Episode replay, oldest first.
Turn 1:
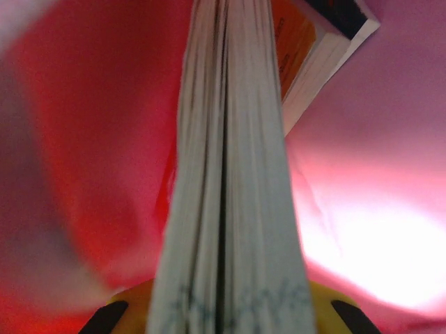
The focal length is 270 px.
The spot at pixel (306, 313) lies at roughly 6 cm from the camera.
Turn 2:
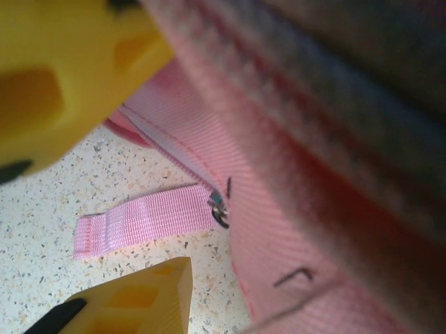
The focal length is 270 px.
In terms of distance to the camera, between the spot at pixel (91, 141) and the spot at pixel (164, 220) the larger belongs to the spot at pixel (91, 141).
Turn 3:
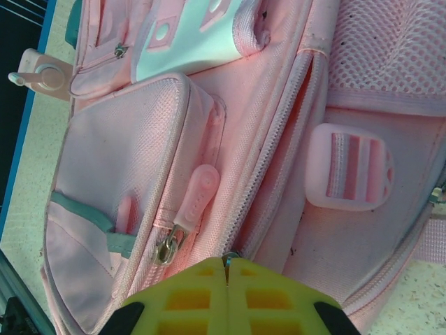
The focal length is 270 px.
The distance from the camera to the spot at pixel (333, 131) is 11 cm.
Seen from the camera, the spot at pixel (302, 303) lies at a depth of 6 cm.
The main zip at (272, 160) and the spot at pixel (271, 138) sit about 1 cm from each other.
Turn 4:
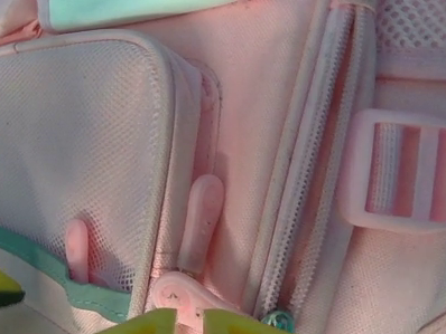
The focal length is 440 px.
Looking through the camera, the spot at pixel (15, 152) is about 18 cm away.
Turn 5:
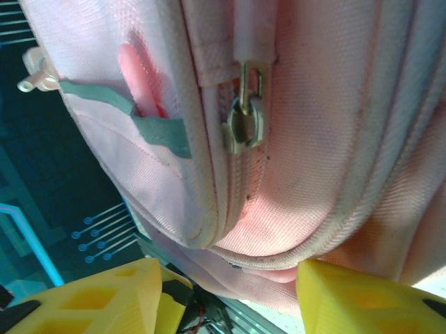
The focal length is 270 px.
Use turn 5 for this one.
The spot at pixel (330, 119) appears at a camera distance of 6 cm.
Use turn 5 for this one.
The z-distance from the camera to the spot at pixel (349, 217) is 7 cm.
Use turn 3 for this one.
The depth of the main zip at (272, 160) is 12 cm.
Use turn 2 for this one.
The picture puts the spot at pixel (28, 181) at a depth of 21 cm.
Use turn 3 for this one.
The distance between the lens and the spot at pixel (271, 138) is 11 cm.
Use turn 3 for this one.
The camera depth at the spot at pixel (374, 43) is 12 cm.
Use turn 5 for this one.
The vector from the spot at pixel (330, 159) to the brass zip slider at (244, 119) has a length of 2 cm.
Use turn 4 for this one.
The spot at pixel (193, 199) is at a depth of 14 cm.
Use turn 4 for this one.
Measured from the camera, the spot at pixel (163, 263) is 13 cm away.
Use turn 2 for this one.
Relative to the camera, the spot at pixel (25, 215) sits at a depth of 20 cm.
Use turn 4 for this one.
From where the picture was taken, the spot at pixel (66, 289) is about 15 cm away.
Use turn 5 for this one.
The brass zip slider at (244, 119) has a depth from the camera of 7 cm.
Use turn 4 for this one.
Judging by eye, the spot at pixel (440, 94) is 13 cm from the camera.
